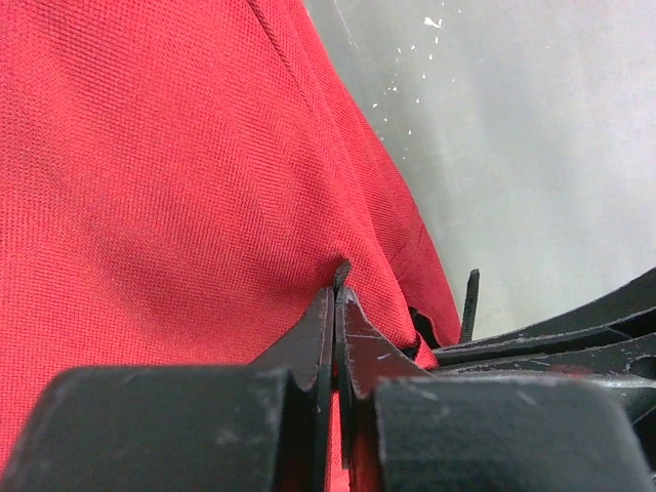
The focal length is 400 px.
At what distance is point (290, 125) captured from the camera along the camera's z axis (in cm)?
14.9

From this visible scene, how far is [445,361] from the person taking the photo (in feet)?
0.517

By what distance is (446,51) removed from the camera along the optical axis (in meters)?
0.262

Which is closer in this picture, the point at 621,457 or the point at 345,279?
the point at 621,457

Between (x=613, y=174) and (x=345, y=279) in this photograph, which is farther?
(x=613, y=174)

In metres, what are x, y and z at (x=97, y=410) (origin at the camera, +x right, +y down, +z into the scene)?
(-0.019, 0.013, 0.032)

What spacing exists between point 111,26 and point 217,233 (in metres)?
0.074

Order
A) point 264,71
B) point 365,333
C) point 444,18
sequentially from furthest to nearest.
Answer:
point 444,18
point 264,71
point 365,333

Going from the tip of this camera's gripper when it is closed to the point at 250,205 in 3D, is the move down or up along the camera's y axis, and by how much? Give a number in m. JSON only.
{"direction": "up", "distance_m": 0.034}

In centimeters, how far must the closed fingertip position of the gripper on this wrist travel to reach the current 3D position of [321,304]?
2.7

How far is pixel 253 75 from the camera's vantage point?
0.142 metres

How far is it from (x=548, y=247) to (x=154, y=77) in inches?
12.01

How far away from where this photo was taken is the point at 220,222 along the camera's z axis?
14.8 cm

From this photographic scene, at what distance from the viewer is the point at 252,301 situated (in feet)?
0.531

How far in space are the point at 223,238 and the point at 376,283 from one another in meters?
0.060

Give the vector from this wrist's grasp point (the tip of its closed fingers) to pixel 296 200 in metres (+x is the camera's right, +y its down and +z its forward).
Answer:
(-0.015, -0.037, 0.003)

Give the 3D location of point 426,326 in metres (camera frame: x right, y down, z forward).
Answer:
(0.047, 0.040, 0.201)

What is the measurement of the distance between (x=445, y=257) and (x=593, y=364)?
0.534 ft

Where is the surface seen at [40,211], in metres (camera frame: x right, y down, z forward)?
(-0.101, -0.012, 0.137)

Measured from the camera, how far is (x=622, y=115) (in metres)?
0.321

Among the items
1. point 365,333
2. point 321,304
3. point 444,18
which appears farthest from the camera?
point 444,18

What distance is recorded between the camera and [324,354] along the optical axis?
0.284 ft

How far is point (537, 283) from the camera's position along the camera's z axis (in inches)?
12.73

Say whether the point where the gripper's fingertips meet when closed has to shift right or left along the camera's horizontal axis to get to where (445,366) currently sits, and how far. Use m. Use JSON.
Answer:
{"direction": "right", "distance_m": 0.043}

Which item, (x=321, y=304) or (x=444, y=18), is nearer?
(x=321, y=304)

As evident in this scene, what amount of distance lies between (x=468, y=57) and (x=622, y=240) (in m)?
0.218

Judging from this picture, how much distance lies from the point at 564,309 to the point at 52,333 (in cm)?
35.7
